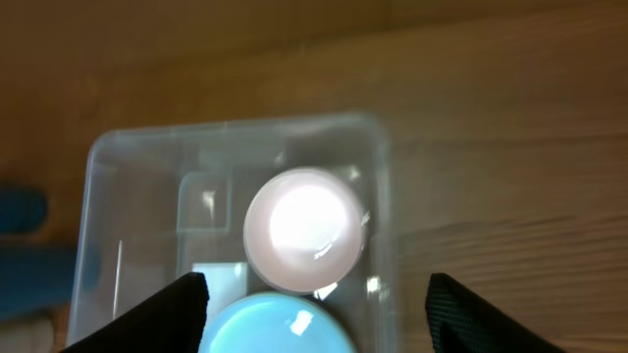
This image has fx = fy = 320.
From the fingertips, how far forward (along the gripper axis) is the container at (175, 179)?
Approx. 11.8 inches.
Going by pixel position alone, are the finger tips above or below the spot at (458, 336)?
Above.
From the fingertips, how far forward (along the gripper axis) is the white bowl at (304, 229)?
Approx. 7.9 inches.
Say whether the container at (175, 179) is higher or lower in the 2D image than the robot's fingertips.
Higher.
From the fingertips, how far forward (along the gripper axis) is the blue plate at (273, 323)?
Approx. 7.1 inches.
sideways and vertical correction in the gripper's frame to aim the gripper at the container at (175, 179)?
Left 7.1 inches, down 4.2 inches.
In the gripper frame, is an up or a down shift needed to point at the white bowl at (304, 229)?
Down.
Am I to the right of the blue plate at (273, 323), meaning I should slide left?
Yes.
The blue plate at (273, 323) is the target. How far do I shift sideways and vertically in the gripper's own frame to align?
Left 1.7 inches, down 8.8 inches.
